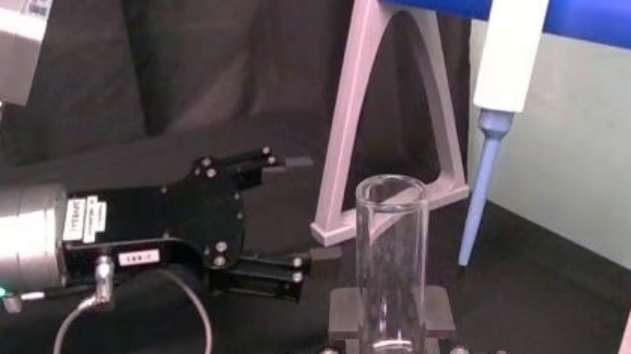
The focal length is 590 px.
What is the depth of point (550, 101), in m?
0.838
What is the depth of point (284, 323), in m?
0.425
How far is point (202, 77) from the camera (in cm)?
79.2
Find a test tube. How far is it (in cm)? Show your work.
Location: (392, 203)
Endpoints: (360, 301), (422, 300)
Apparent span = √((422 - 360)² + (301 - 300)²) = 62 px
Real span ≈ 1.5 cm
Distance = focal length · real span / apparent span = 590 · 1.5 / 62 = 14.3 cm
